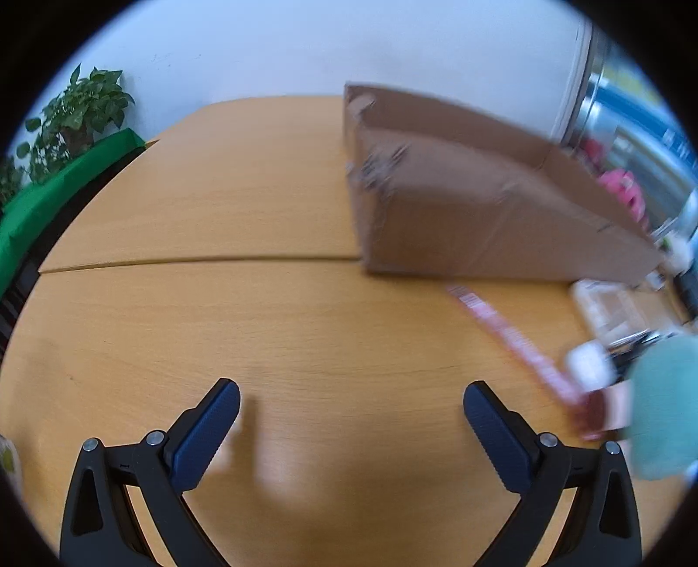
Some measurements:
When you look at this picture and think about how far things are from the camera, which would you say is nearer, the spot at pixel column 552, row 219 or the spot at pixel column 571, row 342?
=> The spot at pixel column 552, row 219
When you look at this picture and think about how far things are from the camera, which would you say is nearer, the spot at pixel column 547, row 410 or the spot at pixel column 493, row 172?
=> The spot at pixel column 547, row 410
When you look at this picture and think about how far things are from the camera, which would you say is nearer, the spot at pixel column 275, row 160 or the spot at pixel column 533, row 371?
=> The spot at pixel column 533, row 371
